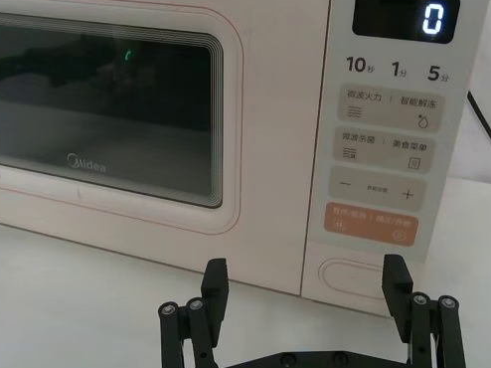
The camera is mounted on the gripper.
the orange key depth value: 0.257 metres
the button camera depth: 0.277 metres
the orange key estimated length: 0.059 metres
